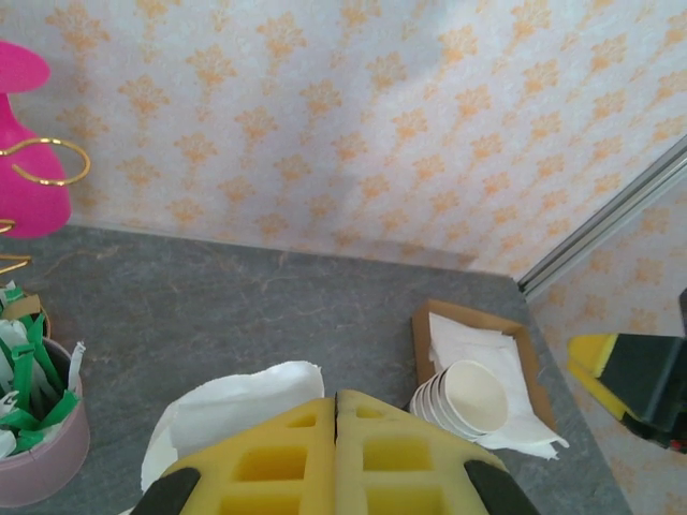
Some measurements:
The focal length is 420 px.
Taking 200 cm as the threshold, is point <639, 250> beyond it from the camera? Format: JSON
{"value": false}
What's the camera's distance to point <567, 328>? In centimeters, please. A rough figure will do. Format: JSON
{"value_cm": 91}
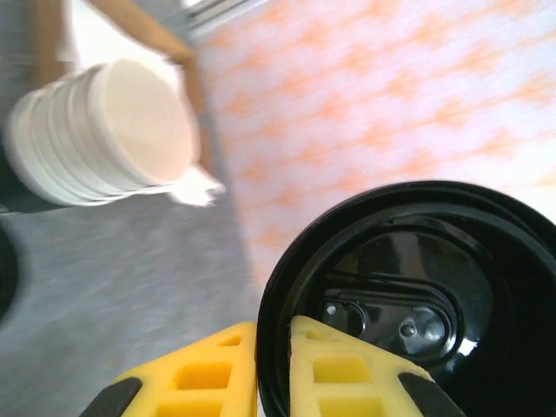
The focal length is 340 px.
Taking 40 cm as the threshold, is point <433, 100> beyond it from the camera? Format: JSON
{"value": true}
What's the camera's distance to point <127, 359>? In centimeters, please. A rough figure will do. Format: JSON
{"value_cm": 37}
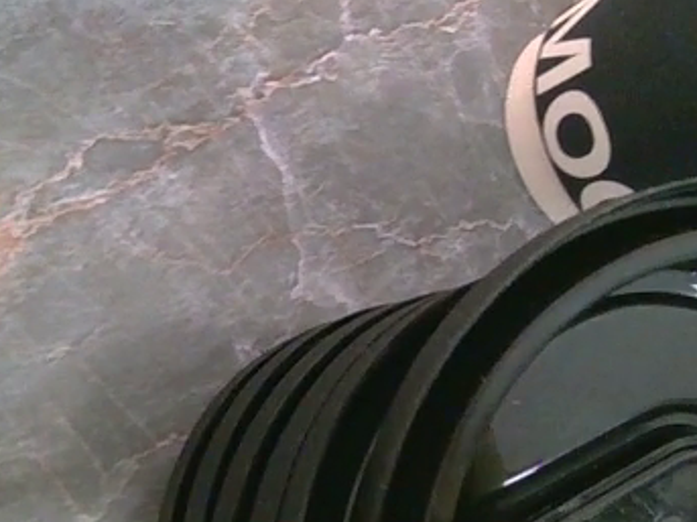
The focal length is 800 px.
Taking 30 cm as the threshold, is point <576, 122> beyond it from the camera? Format: JSON
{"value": false}
What's the camera's distance to point <334, 175>? In centimeters, please. A rough figure will do. Format: JSON
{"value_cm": 18}
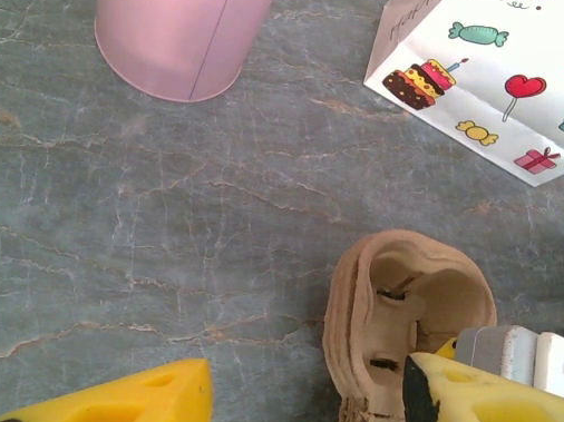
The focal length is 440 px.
Taking 96 cm as the threshold, is point <423, 121> beyond it from the camera? Format: JSON
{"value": false}
What's the camera's distance to point <68, 308>? In centimeters, please. A rough figure will do. Format: JSON
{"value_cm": 24}
